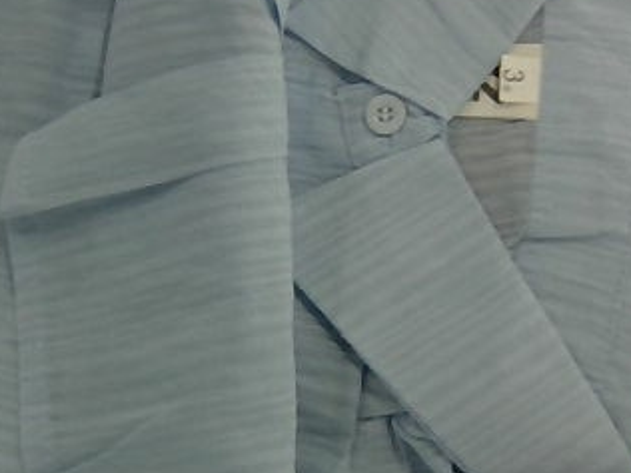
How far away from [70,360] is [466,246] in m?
0.117

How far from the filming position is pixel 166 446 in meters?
0.249

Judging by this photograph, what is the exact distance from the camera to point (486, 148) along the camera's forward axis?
0.915 ft

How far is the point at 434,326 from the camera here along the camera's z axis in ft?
0.859

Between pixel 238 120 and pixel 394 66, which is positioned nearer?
pixel 238 120

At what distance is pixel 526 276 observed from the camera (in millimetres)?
269

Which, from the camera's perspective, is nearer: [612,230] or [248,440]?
[248,440]

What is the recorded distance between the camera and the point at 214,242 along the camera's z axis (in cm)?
26.2

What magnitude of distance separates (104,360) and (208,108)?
0.077 metres

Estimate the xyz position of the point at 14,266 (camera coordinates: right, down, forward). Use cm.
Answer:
(-8.7, 0.9, 26.2)

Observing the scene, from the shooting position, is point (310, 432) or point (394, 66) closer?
point (310, 432)

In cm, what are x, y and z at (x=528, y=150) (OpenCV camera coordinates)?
(6.2, -2.5, 27.8)

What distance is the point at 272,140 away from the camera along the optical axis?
0.262m

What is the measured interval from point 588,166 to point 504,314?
0.052m

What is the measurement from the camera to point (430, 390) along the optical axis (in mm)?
256

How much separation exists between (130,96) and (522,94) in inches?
4.61

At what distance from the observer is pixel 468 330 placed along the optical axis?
26.2 cm

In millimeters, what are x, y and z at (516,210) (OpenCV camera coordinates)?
(58, -8, 273)

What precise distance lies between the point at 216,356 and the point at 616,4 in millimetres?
162

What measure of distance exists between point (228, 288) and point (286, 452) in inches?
1.86

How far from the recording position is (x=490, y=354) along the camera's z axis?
0.259 metres
